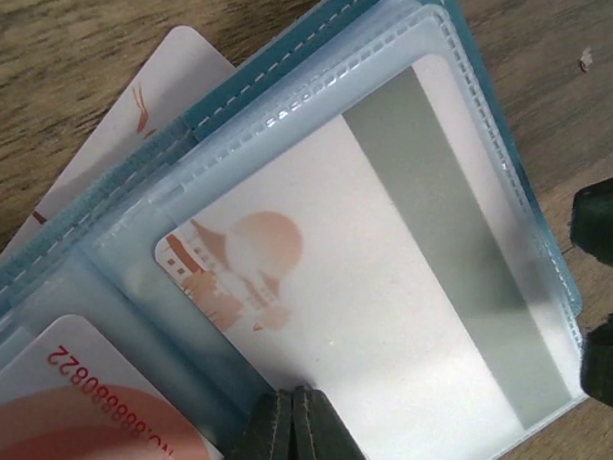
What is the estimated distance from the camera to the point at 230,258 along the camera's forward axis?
78 millimetres

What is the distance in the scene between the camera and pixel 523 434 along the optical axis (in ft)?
0.365

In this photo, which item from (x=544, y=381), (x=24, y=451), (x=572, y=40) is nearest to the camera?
(x=24, y=451)

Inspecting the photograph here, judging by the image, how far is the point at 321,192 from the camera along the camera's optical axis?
0.078 meters

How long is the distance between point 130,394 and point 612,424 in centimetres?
16.8

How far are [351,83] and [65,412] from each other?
0.206 feet

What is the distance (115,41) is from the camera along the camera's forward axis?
0.076 meters

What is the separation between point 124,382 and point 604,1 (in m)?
0.149

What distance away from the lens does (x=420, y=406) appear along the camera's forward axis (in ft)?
0.329

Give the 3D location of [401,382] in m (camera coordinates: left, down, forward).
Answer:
(-0.019, 0.030, 0.097)

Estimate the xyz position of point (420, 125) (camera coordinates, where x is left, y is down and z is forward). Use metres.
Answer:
(-0.018, -0.016, 0.079)

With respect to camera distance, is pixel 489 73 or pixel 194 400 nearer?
pixel 194 400

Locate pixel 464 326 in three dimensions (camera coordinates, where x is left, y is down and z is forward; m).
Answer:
(-0.031, 0.019, 0.096)

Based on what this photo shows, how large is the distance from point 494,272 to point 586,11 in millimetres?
83

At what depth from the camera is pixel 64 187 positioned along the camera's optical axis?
2.95 inches

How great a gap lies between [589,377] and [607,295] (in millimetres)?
87

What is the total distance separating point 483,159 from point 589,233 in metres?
0.042

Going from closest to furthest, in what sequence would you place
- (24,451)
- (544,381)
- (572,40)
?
(24,451), (544,381), (572,40)

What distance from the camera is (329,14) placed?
0.278ft

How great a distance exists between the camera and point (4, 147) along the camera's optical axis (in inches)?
2.77

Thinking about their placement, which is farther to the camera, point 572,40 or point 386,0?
point 572,40

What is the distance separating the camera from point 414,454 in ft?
0.342
